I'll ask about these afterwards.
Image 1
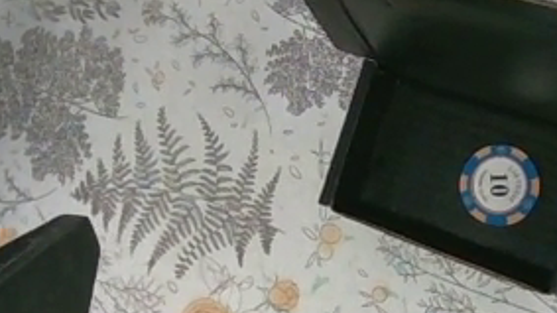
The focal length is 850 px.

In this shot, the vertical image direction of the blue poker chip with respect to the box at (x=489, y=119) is down.
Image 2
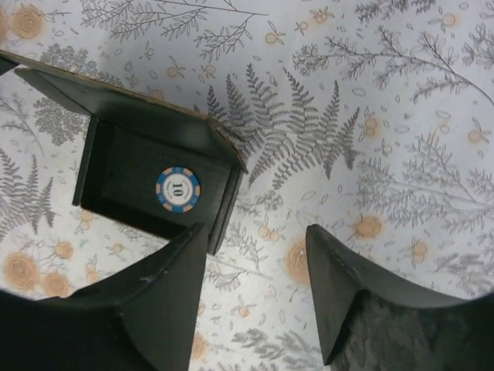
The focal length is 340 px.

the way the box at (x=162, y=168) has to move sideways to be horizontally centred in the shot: right.
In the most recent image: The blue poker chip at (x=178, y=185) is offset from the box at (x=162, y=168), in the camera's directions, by 1.5 cm to the right, 1.5 cm down and 0.4 cm back.
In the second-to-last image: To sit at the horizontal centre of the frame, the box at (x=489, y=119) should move left.
